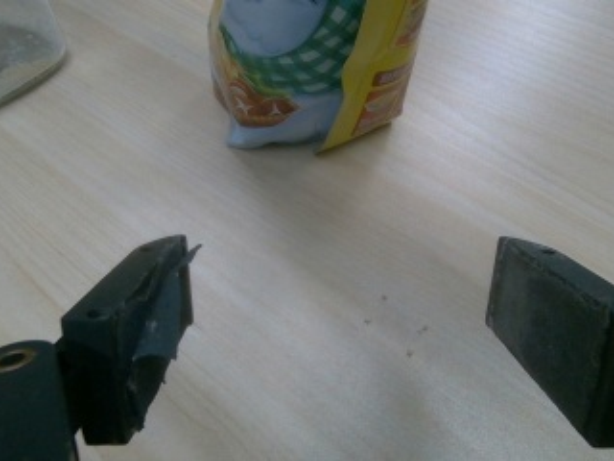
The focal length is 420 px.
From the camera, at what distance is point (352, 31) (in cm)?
12.0

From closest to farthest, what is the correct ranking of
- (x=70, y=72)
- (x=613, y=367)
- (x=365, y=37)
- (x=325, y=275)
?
(x=613, y=367) → (x=365, y=37) → (x=325, y=275) → (x=70, y=72)

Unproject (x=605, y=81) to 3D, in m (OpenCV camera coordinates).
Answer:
(0.153, -0.076, 0.215)

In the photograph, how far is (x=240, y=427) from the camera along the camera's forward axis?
0.391 ft

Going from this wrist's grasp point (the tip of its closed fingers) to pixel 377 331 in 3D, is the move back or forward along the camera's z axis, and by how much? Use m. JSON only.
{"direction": "forward", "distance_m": 0.024}

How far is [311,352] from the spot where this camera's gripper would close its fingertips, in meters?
0.038

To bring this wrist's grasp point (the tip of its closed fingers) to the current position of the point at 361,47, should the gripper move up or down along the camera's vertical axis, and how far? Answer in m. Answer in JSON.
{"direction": "up", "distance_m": 0.061}

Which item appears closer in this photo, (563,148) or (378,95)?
(378,95)

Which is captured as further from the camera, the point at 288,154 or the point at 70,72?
the point at 70,72

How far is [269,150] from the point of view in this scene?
0.177m

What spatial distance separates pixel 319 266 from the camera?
0.148m

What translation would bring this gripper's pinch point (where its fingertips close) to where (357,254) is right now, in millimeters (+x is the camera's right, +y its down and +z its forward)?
(11, 2, 39)

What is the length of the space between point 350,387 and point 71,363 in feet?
0.283

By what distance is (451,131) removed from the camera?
0.617 ft

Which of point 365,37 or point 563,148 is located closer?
point 365,37

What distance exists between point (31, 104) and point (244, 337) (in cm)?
14.9

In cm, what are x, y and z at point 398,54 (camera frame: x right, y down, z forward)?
(2.9, -5.7, 13.4)

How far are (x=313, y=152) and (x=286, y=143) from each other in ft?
0.041

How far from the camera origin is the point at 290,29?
0.393ft

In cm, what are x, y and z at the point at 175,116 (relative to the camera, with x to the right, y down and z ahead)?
(-5.9, -5.1, 18.6)

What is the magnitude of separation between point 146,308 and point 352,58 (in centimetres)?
9.5

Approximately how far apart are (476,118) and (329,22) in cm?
10.6

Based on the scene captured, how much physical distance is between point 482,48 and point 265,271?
0.175m

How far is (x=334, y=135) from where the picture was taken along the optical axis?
0.530 ft

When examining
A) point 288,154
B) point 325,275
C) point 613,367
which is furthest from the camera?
point 288,154

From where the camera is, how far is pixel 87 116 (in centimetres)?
18.4

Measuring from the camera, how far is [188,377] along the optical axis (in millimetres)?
126
